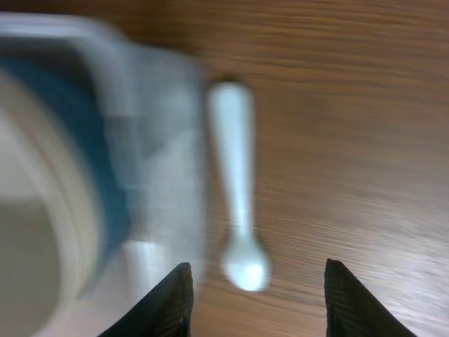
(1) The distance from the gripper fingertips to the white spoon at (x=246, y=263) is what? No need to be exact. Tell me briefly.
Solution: roughly 14 cm
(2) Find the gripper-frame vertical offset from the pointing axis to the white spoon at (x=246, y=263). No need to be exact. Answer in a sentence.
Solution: You'd move 9 cm down.
